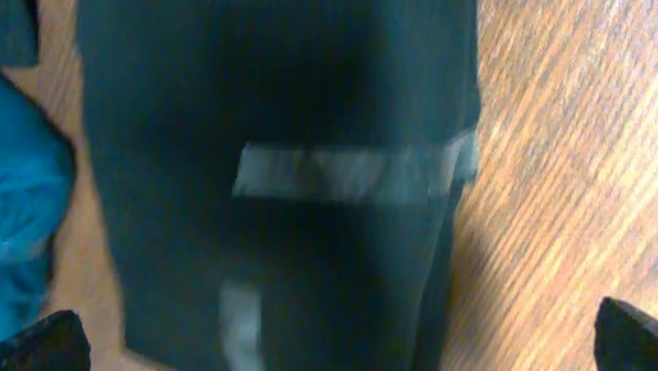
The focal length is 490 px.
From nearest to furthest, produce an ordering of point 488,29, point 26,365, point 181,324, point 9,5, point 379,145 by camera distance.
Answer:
1. point 26,365
2. point 379,145
3. point 488,29
4. point 181,324
5. point 9,5

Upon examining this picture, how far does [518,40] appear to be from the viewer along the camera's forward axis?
144 mm

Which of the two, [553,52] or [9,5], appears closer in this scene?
[553,52]

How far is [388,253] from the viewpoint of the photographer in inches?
5.29

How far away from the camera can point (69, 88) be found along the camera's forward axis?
24.4 centimetres

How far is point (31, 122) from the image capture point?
22.8cm

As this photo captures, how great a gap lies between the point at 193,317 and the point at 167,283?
0.01m

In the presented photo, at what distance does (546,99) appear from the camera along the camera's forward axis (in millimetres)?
144

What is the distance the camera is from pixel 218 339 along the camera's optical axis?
16.3 centimetres

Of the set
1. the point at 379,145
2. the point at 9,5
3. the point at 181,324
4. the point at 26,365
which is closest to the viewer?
the point at 26,365

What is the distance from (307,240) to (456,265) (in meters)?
0.06

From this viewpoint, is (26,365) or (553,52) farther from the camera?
(553,52)

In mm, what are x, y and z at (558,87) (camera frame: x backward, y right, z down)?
(-142, 66, -28)

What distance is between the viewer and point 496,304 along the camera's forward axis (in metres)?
0.16

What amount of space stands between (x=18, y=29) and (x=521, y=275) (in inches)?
9.76

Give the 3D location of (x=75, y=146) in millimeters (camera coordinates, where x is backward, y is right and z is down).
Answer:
(-249, -130, -20)

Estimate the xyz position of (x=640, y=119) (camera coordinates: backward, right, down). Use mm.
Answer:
(-134, 85, -18)

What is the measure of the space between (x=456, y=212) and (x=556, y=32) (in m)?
0.06

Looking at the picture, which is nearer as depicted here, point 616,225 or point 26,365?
point 26,365

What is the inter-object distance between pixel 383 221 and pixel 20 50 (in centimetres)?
21.4

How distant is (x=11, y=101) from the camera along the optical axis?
23.1 centimetres

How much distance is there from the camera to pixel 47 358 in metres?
0.08
